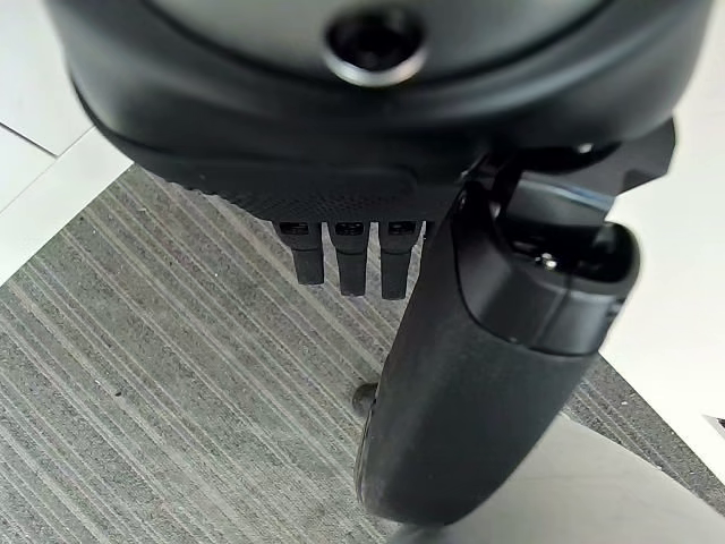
[INFO] measured depth of pixel column 315, row 264: 16.5 cm
[INFO] lens-to-pixel column 129, row 167 distance: 52.7 cm
[INFO] larger camera distance pixel column 193, row 381 or pixel column 223, row 142: pixel column 193, row 381
[INFO] straight-line distance pixel column 223, row 142 to pixel column 238, row 493: 59.5 cm
[INFO] viewer distance to pixel column 86, row 243: 52.1 cm
[INFO] viewer distance to pixel column 238, row 493: 51.2 cm
[INFO] camera-to-pixel column 184, row 230 distance: 53.2 cm
